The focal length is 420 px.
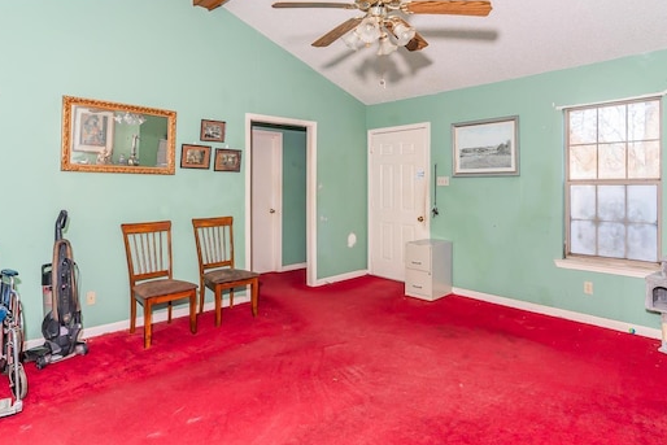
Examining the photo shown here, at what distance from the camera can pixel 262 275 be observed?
5960 millimetres

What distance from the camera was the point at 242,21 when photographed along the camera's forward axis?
4.27 metres

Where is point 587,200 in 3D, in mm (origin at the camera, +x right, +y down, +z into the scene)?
(2395, -213, 3941)

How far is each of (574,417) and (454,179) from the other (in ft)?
9.65

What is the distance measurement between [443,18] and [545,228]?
224 centimetres

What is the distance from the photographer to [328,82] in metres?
5.16

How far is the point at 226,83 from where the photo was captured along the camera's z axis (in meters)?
4.21

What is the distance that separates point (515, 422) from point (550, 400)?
0.38 metres

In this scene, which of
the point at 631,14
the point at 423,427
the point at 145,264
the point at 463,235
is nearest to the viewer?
the point at 423,427

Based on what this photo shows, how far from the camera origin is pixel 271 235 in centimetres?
613

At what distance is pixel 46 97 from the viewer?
320 centimetres

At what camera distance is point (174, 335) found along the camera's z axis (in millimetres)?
3613

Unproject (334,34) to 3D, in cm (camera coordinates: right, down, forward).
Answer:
(0, -115, 249)

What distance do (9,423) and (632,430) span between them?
130 inches

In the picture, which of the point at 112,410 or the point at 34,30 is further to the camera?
the point at 34,30

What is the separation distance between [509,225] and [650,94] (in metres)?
1.67

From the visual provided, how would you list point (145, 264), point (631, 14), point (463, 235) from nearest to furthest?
point (631, 14) < point (145, 264) < point (463, 235)

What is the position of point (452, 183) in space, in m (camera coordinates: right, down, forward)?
(1.39, -0.46, 4.87)

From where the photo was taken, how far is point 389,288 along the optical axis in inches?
203

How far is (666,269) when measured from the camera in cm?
324

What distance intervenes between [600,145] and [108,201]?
442 centimetres

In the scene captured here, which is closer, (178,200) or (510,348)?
(510,348)

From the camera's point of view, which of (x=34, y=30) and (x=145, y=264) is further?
(x=145, y=264)
